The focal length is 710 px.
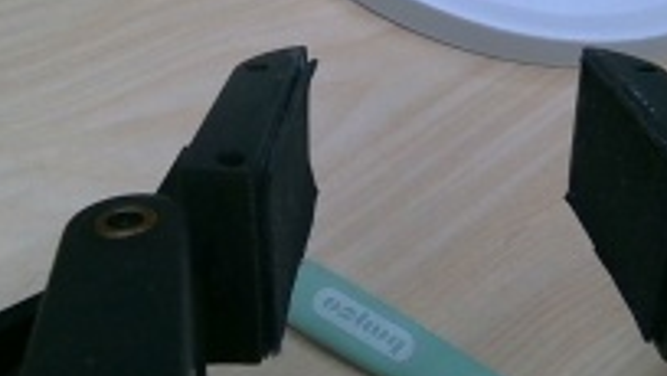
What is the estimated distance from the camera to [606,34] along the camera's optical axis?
209mm

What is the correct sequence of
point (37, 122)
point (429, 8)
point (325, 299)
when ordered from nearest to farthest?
point (325, 299), point (37, 122), point (429, 8)

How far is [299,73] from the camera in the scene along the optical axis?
0.341 ft

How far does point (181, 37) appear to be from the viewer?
20.1 centimetres

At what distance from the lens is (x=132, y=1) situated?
0.205 m

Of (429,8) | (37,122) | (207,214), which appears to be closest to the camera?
(207,214)

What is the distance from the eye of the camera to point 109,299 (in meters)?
0.067

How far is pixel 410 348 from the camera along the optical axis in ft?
0.526

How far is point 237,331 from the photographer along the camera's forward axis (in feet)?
0.286

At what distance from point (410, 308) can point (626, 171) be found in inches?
3.54

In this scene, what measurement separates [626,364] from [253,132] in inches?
5.02

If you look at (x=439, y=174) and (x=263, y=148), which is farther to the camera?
(x=439, y=174)

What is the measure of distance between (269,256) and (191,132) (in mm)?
110

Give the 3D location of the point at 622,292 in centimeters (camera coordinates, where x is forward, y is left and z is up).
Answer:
(9.3, -3.9, -1.4)

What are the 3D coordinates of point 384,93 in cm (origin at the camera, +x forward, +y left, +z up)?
(20.1, -1.5, 2.7)

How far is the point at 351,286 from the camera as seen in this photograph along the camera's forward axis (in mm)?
166

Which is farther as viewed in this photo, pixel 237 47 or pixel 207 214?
pixel 237 47

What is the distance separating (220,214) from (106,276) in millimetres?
16

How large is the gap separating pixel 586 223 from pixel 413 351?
0.064 m

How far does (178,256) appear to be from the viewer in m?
0.072

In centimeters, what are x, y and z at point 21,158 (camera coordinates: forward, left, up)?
(17.8, 7.5, 0.8)

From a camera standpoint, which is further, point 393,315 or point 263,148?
point 393,315
